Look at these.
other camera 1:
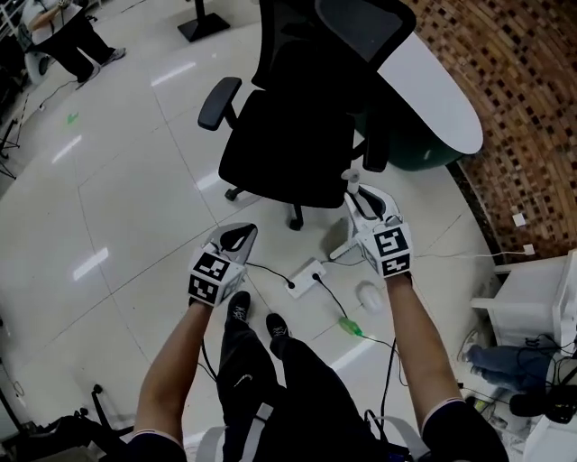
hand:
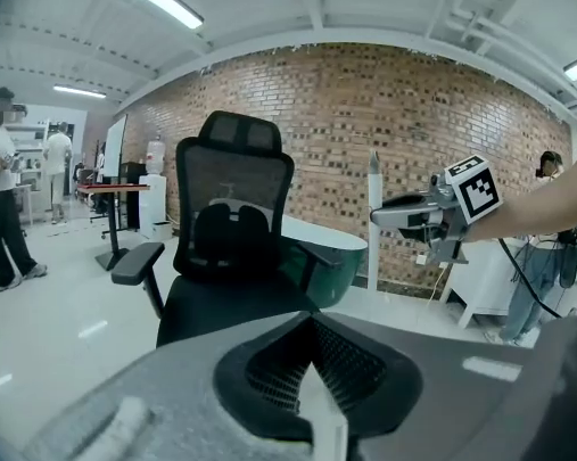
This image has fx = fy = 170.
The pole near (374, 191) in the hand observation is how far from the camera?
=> ~252 mm.
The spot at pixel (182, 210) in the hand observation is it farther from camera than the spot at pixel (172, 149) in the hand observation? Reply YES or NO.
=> NO.
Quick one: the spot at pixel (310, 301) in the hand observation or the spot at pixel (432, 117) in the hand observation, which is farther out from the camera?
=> The spot at pixel (432, 117) in the hand observation.
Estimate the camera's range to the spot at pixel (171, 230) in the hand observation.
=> ~2157 mm.
